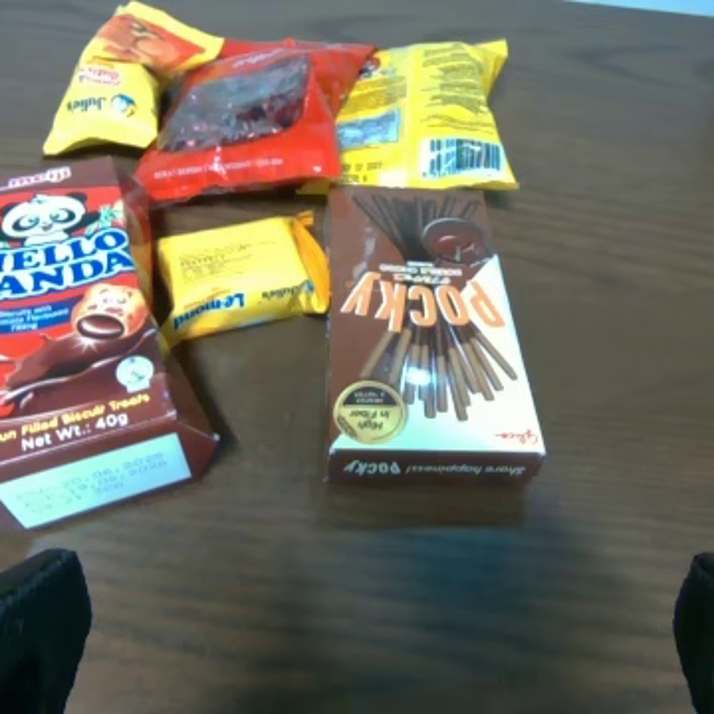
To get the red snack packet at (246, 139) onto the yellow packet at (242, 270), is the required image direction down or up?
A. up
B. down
B
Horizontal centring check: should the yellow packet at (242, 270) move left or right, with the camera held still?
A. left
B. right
B
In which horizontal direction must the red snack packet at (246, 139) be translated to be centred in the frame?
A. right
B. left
A
